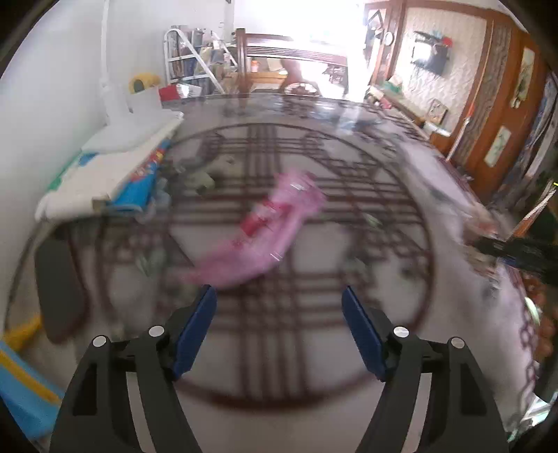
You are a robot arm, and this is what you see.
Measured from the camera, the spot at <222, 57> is 41.2 inches away.
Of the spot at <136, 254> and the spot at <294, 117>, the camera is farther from the spot at <294, 117>.
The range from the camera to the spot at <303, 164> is 11.5 inches.
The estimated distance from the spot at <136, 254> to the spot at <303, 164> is 9.6 inches.
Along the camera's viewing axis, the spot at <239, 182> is 10.2 inches out.
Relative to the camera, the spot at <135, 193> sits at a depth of 8.6 inches.
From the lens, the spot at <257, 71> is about 19.7 inches away.
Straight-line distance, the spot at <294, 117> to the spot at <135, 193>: 13.4 inches.
